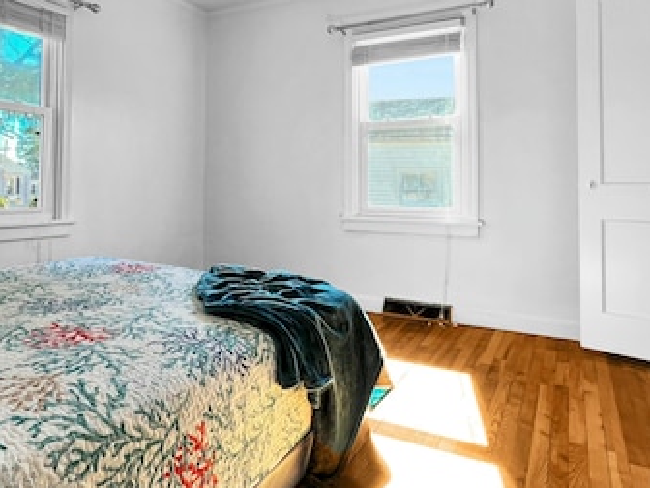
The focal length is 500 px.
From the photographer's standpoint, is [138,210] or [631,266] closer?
[631,266]

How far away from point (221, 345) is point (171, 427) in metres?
0.30

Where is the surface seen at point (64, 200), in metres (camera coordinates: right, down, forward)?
(-1.74, -0.30, 3.19)

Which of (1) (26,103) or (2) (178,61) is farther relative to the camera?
(2) (178,61)

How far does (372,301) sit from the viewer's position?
3979 mm

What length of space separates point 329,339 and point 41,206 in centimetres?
242

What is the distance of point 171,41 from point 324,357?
336cm

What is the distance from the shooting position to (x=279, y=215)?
4.24 m

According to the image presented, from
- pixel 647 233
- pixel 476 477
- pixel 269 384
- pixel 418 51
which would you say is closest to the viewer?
pixel 269 384

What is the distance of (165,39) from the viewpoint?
3.86 m

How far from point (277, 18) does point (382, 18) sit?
958mm

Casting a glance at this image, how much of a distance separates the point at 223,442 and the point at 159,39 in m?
3.53

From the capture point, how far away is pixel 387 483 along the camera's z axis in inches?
72.0

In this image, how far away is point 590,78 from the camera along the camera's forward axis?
2.93 m

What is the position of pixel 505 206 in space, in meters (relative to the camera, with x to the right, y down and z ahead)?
(1.21, -0.29, 3.47)

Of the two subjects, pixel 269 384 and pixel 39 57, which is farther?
pixel 39 57

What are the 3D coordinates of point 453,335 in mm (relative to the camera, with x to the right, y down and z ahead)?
(819, 560, 3436)

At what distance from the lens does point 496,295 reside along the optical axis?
3.58 m

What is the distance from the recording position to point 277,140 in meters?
4.17

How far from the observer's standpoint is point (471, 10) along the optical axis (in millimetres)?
3357

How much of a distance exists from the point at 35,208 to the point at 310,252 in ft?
6.79

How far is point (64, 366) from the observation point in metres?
1.11

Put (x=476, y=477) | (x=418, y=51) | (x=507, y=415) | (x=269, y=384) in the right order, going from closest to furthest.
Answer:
(x=269, y=384), (x=476, y=477), (x=507, y=415), (x=418, y=51)
